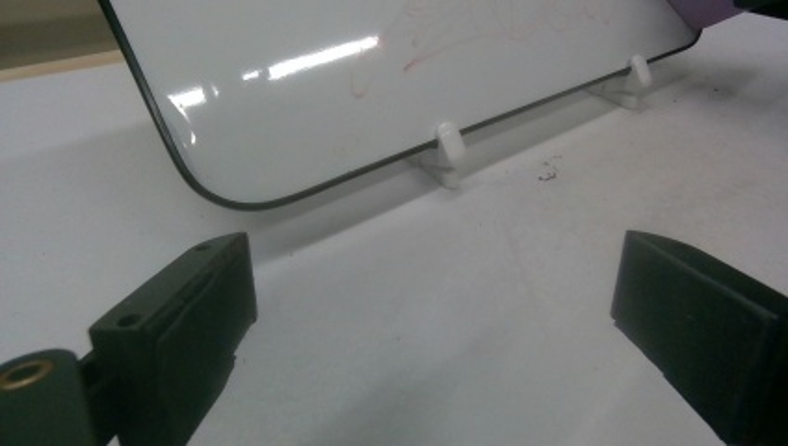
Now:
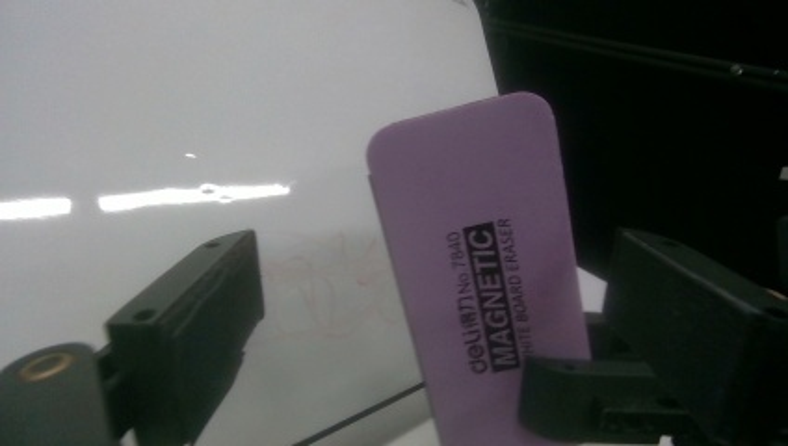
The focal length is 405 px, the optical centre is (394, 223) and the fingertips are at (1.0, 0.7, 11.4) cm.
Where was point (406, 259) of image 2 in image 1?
out of view
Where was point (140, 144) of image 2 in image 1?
out of view
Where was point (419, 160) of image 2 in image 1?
out of view
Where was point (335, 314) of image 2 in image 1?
[515, 21]
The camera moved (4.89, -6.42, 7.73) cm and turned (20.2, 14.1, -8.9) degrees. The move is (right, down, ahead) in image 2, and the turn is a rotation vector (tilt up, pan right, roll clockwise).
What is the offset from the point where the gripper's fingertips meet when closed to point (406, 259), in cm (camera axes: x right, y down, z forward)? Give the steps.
Same point in image 1: out of view, so can't triangulate
Depth ≈ 11.0 cm
Right of the camera = (x − centre x) × depth ÷ focal length = (406 − 394) × 11.0 ÷ 405 = 0.3 cm
Down from the camera = (y − centre y) × depth ÷ focal length = (259 − 223) × 11.0 ÷ 405 = 1.0 cm
Offset = (right, down, depth) − fingertips = (0.3, 1.0, 11.0) − (1.0, 0.7, 11.4) = (-0.7, 0.3, -0.4) cm
Between the fingers? yes
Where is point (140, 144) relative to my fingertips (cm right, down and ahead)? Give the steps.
Same point in image 1: out of view, so can't triangulate
Depth ≈ 15.4 cm
Right of the camera = (x − centre x) × depth ÷ focal length = (140 − 394) × 15.4 ÷ 405 = -9.7 cm
Down from the camera = (y − centre y) × depth ÷ focal length = (144 − 223) × 15.4 ÷ 405 = -3.0 cm
Offset = (right, down, depth) − fingertips = (-9.7, -3.0, 15.4) − (1.0, 0.7, 11.4) = (-10.7, -3.7, 4.0) cm
Between the fingers? no
